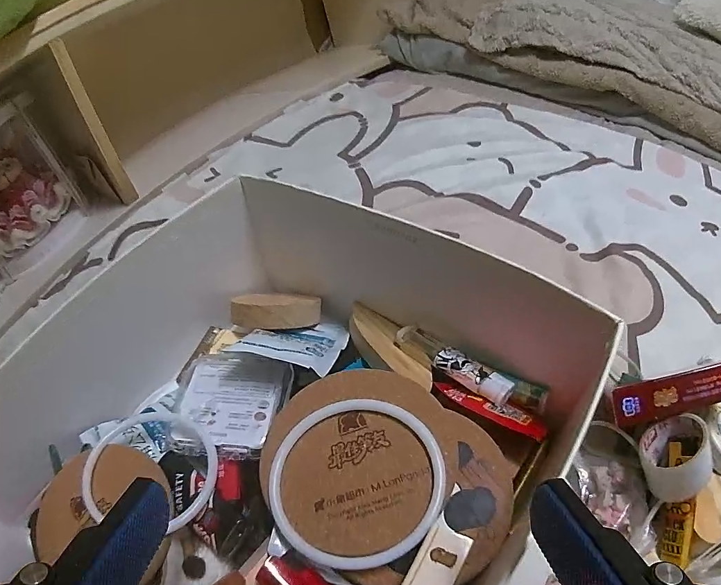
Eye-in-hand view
### What distance separates the tape roll near (673, 458) from pixel (304, 162)? Measure in inches.
19.5 in

### Is the tape roll near (673, 458) or is the rabbit-print bed sheet near (555, 174) the farther one from the camera?
the rabbit-print bed sheet

### Pick the nearer of the box near (416, 271) and pixel (345, 90).
the box near (416, 271)

### Depth-wise, which is further back, the red carton near (676, 399) or pixel (119, 189)?
pixel (119, 189)

### camera to the cork coaster near (357, 493) distance pls
Measure in inches.
7.0 in

### Does the camera see pixel (304, 162) from a shorter distance than pixel (277, 109)?
yes

### Find the real distance, not the image one, between the rabbit-print bed sheet near (555, 174) and the red carton near (676, 399). Measure in inches.
13.0 in

